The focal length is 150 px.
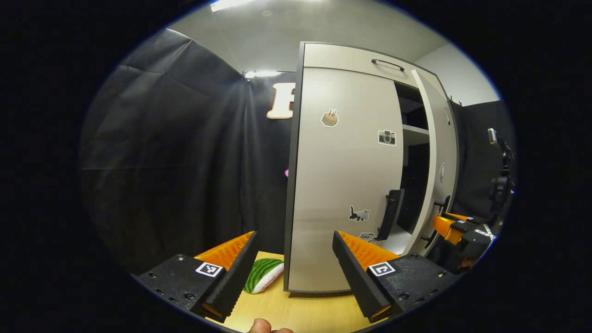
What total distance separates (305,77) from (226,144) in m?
0.59

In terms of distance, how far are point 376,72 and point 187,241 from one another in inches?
36.89

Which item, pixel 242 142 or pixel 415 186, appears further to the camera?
pixel 242 142

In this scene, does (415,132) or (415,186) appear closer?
(415,132)

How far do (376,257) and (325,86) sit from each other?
0.36m

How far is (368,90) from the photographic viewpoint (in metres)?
0.29

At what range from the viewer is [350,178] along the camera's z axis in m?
0.30

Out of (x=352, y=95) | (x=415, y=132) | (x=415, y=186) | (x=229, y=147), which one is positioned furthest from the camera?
(x=229, y=147)

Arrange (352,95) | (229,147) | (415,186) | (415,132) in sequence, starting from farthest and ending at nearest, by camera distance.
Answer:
(229,147) → (415,186) → (415,132) → (352,95)

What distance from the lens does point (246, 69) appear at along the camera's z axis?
804 mm

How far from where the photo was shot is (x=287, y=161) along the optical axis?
820 mm

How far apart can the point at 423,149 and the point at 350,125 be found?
15.83 inches

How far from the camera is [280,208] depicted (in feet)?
2.75

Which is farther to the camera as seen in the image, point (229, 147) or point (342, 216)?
point (229, 147)

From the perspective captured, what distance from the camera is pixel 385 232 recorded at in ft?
0.88

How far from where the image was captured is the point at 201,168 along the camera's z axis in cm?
53.0

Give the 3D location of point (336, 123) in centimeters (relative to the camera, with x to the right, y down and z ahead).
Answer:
(8.4, -11.0, 29.5)

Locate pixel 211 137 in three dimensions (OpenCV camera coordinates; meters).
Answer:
(-0.386, -0.158, 0.576)

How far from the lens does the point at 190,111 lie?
0.42m

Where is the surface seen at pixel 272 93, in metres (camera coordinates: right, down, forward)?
(-0.155, -0.532, 0.804)

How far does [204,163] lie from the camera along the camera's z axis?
21.47 inches

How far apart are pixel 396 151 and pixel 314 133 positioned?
202 millimetres

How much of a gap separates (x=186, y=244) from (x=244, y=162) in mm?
603
